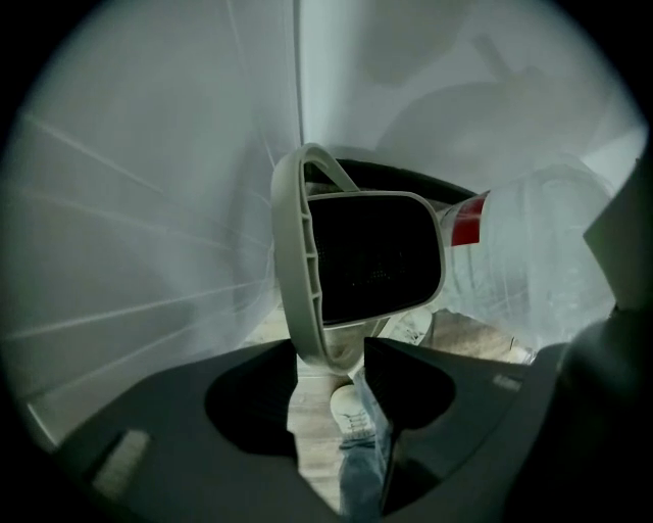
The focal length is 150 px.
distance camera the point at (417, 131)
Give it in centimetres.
Maybe 18.8 cm.
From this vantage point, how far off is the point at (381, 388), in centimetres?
Roughly 7.0 cm from the viewpoint.
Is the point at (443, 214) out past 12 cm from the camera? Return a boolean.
True
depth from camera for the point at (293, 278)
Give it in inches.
Looks like 2.6 in.
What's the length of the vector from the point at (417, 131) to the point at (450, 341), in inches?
They're about 26.0 in apart.
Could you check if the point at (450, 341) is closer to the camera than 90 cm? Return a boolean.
True
